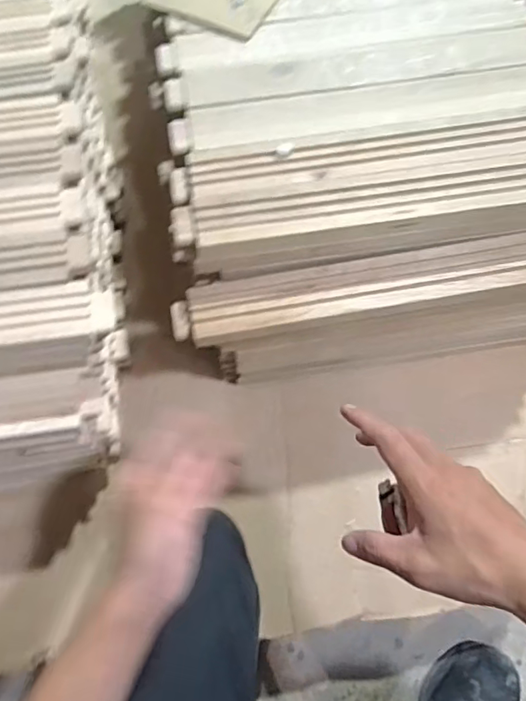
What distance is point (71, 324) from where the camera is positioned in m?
0.441

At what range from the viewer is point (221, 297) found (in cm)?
50.8

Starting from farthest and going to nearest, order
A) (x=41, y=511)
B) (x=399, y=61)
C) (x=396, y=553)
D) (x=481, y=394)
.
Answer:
(x=481, y=394), (x=41, y=511), (x=399, y=61), (x=396, y=553)

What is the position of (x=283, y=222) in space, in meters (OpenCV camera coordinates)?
(0.017, -0.120, 0.481)

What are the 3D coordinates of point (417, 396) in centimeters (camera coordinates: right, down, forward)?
(19.6, 5.9, 69.4)

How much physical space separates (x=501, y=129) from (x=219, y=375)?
410 mm

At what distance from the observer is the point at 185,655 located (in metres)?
0.431

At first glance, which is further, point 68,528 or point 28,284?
point 68,528

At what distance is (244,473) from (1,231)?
1.279 ft

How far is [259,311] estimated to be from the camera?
0.505 m

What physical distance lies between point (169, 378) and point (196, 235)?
0.246 m

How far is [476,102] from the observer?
0.534 meters

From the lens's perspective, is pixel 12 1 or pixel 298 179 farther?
pixel 12 1

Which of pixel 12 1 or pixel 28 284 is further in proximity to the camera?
pixel 12 1

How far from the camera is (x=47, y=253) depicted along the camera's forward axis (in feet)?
1.482

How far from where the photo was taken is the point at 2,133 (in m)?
0.510

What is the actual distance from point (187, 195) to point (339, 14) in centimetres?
28.7

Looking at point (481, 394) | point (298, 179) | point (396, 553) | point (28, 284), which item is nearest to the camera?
point (396, 553)

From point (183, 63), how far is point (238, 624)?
22.05 inches

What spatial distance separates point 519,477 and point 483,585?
14.93 inches

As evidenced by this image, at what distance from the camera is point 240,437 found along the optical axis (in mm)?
655

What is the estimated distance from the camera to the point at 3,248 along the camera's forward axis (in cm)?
45.0

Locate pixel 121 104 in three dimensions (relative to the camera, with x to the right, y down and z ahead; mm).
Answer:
(-233, -403, 813)
